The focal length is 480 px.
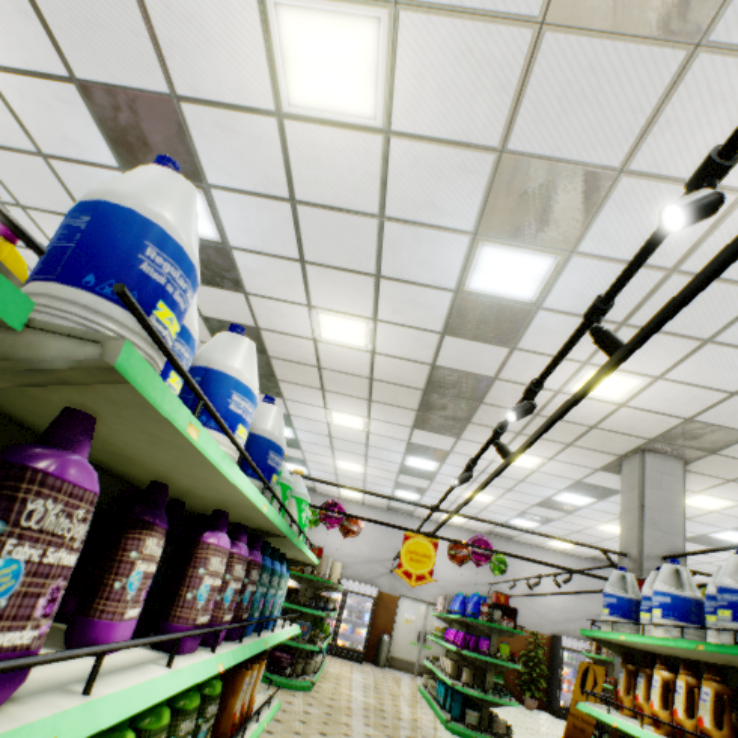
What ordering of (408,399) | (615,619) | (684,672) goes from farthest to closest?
1. (408,399)
2. (615,619)
3. (684,672)

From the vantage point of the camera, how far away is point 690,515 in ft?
33.5

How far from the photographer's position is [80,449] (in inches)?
33.5

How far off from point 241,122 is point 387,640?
15406 mm

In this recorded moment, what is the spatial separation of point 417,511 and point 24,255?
1319 cm

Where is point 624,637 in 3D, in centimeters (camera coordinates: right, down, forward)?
(192, 203, 355)

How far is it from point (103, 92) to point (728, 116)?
467cm

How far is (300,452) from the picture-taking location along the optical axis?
42.6ft

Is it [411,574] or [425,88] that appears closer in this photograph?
[425,88]

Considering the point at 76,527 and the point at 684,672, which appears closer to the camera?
the point at 76,527

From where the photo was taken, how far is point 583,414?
731cm

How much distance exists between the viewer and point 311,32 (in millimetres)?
3403

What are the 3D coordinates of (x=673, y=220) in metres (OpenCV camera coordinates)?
(1.06, -0.51, 1.77)

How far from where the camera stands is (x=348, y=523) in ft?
38.9

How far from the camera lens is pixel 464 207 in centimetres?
440

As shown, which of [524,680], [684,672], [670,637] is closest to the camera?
[684,672]

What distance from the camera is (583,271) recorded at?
476cm

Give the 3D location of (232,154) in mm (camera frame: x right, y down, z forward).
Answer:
(-1231, -1907, 4452)

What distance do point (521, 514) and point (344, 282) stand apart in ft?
33.6

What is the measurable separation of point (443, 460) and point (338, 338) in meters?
4.99

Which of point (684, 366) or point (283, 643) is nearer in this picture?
point (684, 366)

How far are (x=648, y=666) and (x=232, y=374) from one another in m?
4.06

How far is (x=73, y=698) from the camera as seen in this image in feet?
2.85
